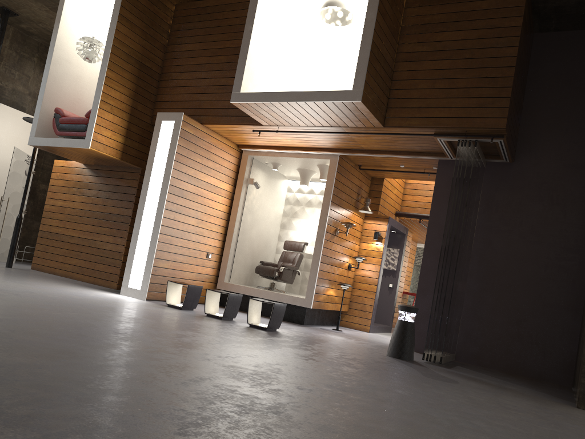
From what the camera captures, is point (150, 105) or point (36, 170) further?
point (36, 170)

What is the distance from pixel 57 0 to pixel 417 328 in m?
8.79

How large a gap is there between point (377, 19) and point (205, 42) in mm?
3645

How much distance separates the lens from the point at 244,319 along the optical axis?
794 centimetres

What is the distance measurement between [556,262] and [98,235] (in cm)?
767

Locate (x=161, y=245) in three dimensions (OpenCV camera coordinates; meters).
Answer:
(-2.11, 0.01, 8.16)

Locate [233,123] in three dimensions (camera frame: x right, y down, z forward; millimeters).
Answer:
(-962, -1988, 8314)

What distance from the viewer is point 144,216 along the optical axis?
827 cm

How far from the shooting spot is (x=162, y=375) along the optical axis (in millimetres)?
3203

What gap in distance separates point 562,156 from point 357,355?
4216 mm

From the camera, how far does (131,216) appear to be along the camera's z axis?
9.09 meters

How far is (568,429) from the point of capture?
3864 millimetres

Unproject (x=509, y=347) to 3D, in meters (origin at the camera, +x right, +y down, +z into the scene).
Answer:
(3.10, 1.46, 7.21)

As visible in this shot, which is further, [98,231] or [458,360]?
[98,231]

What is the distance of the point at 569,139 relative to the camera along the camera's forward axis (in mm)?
7241

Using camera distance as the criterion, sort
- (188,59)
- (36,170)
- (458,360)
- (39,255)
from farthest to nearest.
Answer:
(36,170) > (39,255) > (188,59) > (458,360)

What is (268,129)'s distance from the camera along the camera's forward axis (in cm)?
821

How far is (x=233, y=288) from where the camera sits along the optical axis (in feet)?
30.7

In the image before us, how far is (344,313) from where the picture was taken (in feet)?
33.2

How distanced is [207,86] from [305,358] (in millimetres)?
5566

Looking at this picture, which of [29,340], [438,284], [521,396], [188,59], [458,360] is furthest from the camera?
[188,59]

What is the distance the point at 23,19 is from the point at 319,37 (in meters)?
6.47

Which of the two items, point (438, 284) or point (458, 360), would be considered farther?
point (458, 360)
